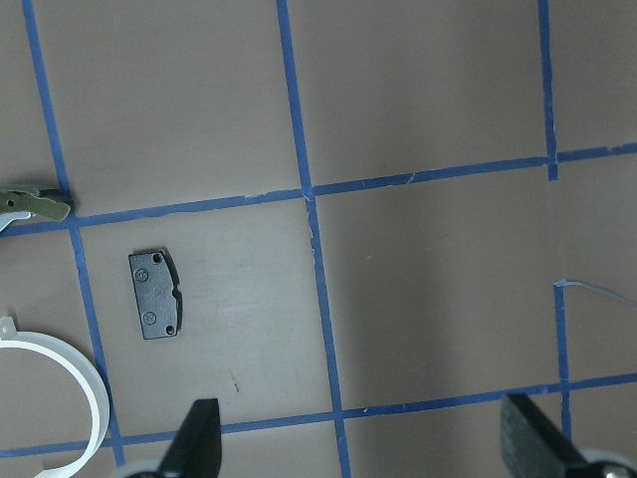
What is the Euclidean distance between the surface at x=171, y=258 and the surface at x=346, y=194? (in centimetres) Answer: 18.8cm
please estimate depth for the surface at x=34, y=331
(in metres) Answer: 0.480m
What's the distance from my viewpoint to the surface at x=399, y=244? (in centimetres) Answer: 46.6cm
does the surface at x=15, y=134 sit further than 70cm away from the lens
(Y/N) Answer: N
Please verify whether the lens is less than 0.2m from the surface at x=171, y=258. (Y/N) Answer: N
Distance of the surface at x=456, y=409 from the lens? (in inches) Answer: 19.3in
